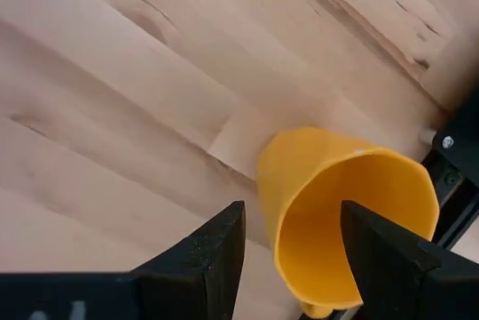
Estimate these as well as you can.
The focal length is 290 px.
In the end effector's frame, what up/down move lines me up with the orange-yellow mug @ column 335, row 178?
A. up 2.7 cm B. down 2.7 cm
B.
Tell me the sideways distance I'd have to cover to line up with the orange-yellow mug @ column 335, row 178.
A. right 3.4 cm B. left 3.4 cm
A.
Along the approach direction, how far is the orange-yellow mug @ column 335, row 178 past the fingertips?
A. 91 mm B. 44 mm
A.
